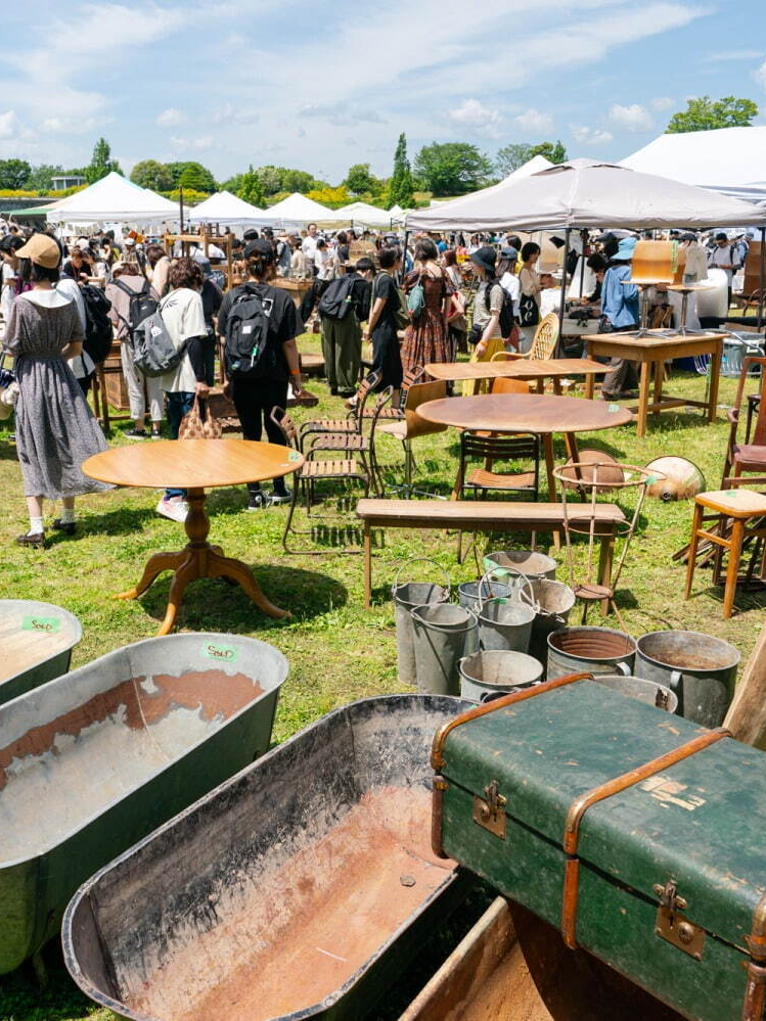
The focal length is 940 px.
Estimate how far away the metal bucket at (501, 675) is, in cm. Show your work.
Edges: (459, 676), (543, 671)
Actual size ≈ 40.2 cm
Size in the image = √((543 − 459)² + (676 − 671)²) = 84 px
Depth = focal length × actual size / size in the image = 940 × 40.2 / 84 = 449.9 cm
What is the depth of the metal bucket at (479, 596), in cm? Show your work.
Edges: (457, 600), (510, 588)
Actual size ≈ 29.2 cm
Size in the image = √((510 − 457)² + (600 − 588)²) = 54 px
Depth = focal length × actual size / size in the image = 940 × 29.2 / 54 = 508.3 cm
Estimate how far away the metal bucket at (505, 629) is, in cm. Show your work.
Edges: (475, 616), (535, 616)
Actual size ≈ 30.0 cm
Size in the image = 535 − 475 = 60 px
Depth = focal length × actual size / size in the image = 940 × 30.0 / 60 = 470.0 cm
